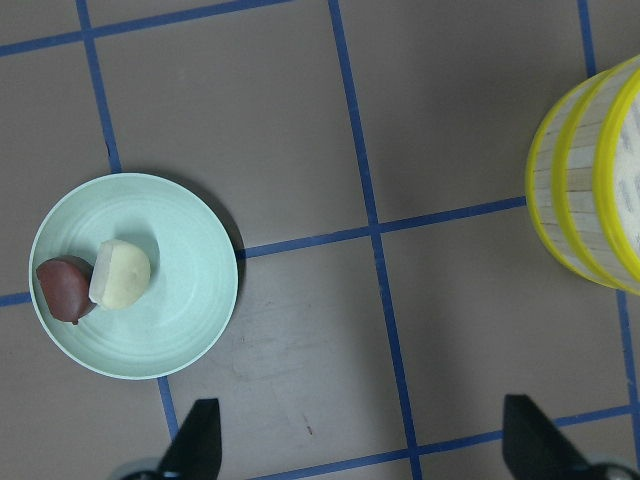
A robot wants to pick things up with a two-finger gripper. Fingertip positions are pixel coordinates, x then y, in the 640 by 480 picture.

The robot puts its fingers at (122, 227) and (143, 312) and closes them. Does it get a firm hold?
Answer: Yes

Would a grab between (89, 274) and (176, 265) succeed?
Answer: No

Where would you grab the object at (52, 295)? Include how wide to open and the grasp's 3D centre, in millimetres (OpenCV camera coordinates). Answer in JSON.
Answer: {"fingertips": [[105, 230], [109, 311]], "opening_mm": 79, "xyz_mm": [-210, 31, 447]}

